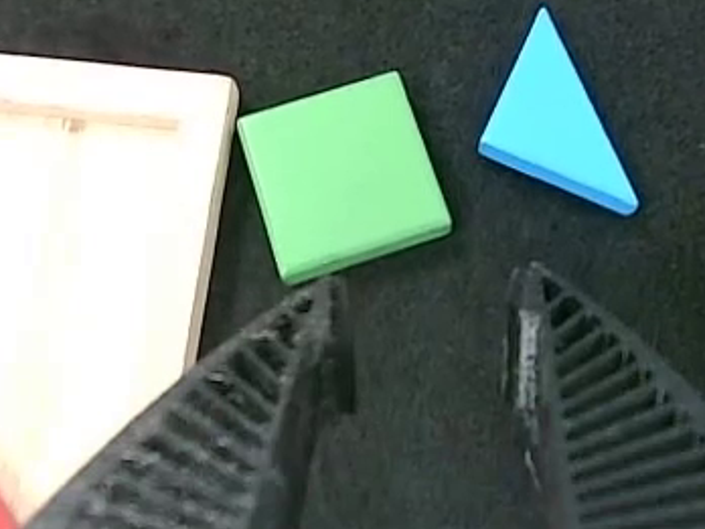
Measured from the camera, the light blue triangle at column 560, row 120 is 18 cm away.
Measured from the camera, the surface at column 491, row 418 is 18 cm away.
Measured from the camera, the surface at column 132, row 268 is 19 cm away.
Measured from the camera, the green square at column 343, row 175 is 18 cm away.
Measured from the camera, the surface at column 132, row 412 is 18 cm away.
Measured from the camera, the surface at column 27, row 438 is 19 cm away.
